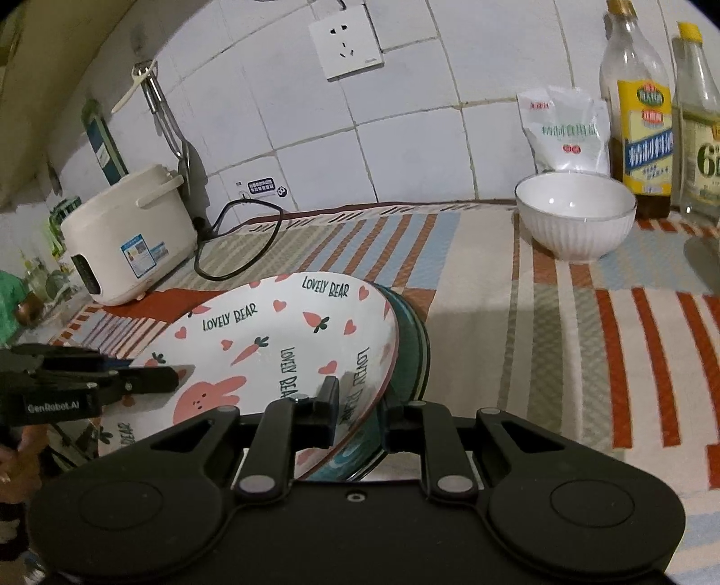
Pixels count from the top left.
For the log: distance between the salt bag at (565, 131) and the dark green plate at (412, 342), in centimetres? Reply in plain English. ~34 centimeters
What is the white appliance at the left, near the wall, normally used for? Cooking rice
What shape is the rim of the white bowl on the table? The rim of the white bowl is round.
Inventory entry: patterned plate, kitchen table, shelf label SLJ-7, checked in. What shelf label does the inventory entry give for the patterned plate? SLJ-7
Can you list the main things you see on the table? Plates, a bowl, a white packet, two bottles, a white cooker
